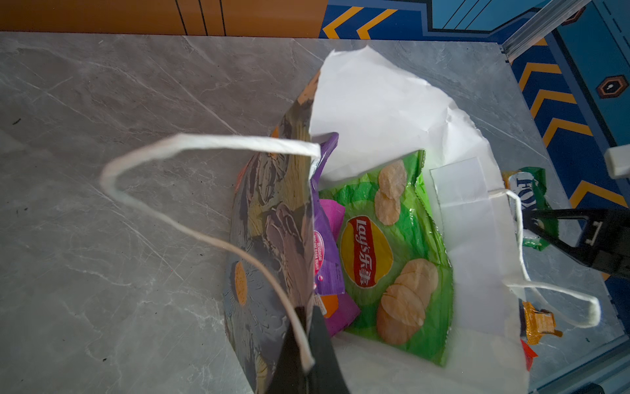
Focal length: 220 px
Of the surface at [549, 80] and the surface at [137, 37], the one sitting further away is the surface at [549, 80].
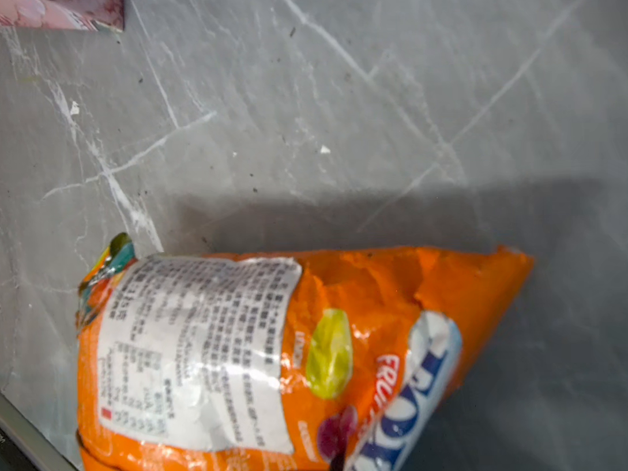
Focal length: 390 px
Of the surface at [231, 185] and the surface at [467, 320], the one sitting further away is the surface at [231, 185].
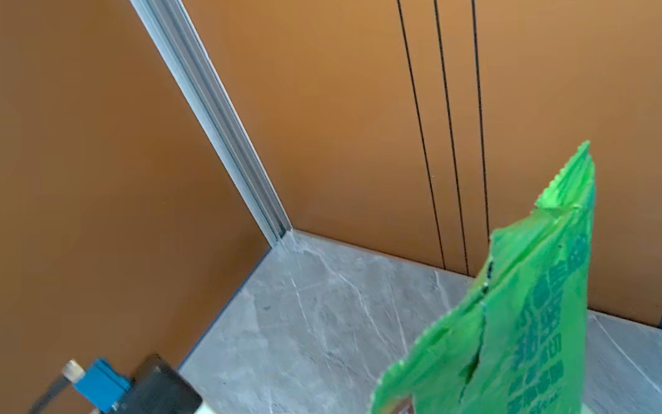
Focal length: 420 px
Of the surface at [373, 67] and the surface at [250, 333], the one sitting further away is the surface at [250, 333].
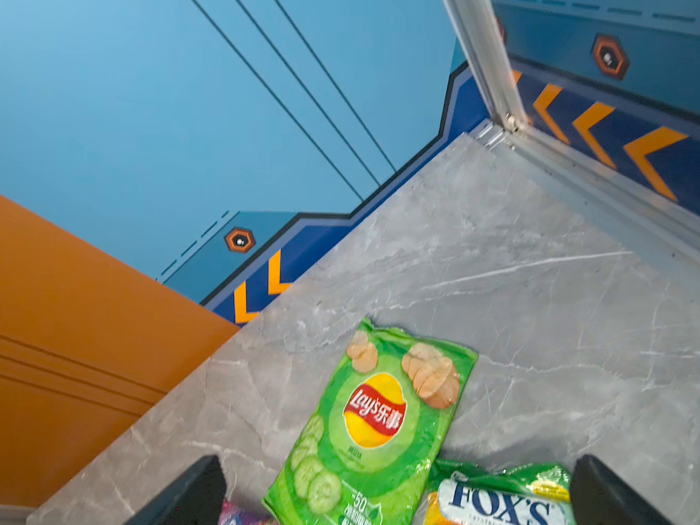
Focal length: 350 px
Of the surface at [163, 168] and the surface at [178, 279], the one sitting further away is the surface at [178, 279].
